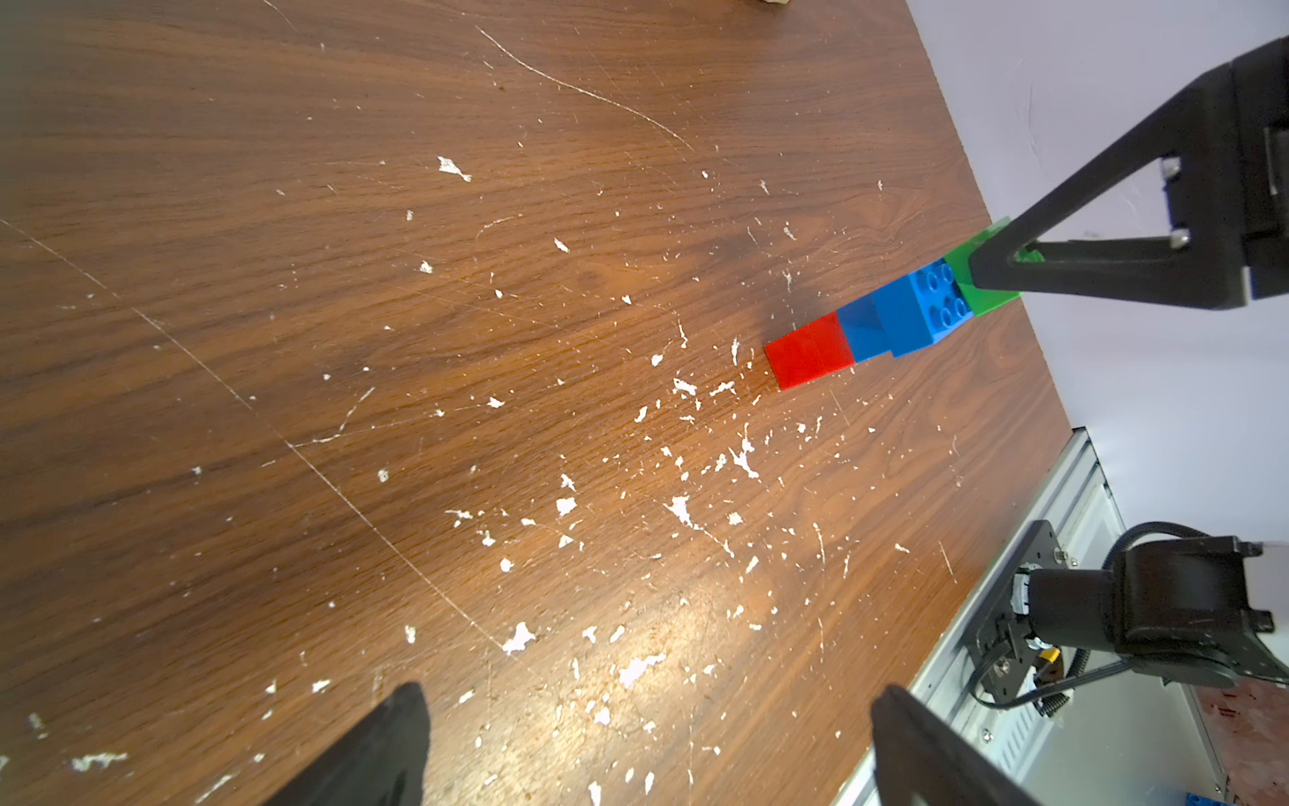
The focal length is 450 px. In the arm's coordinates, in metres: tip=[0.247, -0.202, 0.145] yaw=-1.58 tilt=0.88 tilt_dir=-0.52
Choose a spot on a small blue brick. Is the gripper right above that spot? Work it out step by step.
Small blue brick: pixel (924, 306)
Going straight down, the gripper lands at: (500, 613)
Gap right in the picture ≈ 0.153 m
Gap up in the picture ≈ 0.124 m
Picture right, in the arm's axes = (cos(yaw), sin(yaw)) = (cos(-1.58), sin(-1.58)) = (-0.009, -1.000)
Picture up, in the arm's axes = (-sin(yaw), cos(yaw)) = (1.000, -0.009)
Move = gap right × picture right + gap up × picture up = 0.153 × (-0.009, -1.000) + 0.124 × (1.000, -0.009) = (0.123, -0.154) m
Target = tip + move = (0.247, -0.202) + (0.123, -0.154) = (0.370, -0.356) m
Distance to move = √(0.123² + (-0.154)²) = 0.197 m
Lined up (within 0.02 m)? 0.197 ≥ 0.02, so no
